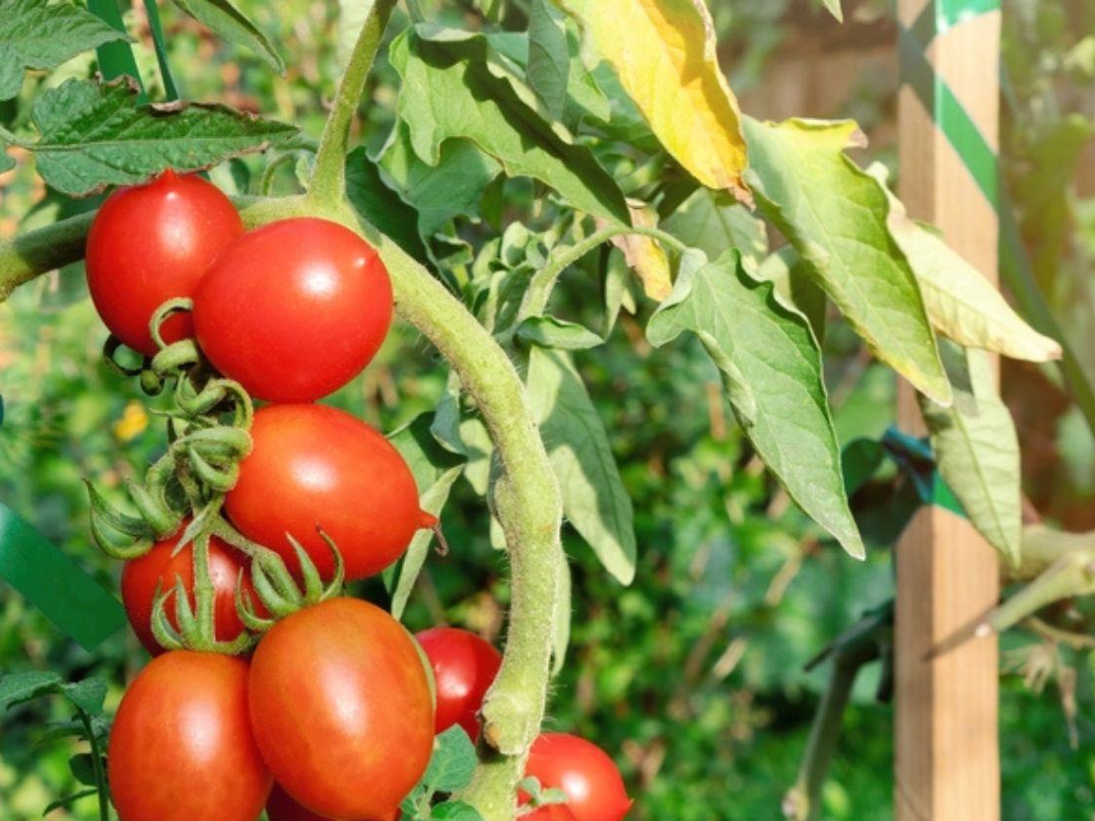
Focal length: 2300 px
From where this photo was taken, how far away is the elongated plum tomato located at column 343, row 710?
20.3 inches
What's the spatial distance between the elongated plum tomato located at column 343, row 710 and the small green leaflet located at column 765, row 381?
5.3 inches
need distance the point at column 249, row 296 to the point at column 248, row 620
2.9 inches
Camera distance of the point at column 248, row 620?
20.9 inches
Camera-to-small green leaflet located at column 765, row 381 range?
22.0 inches
At what distance from the camera does the point at column 277, row 269 appear?
20.4 inches
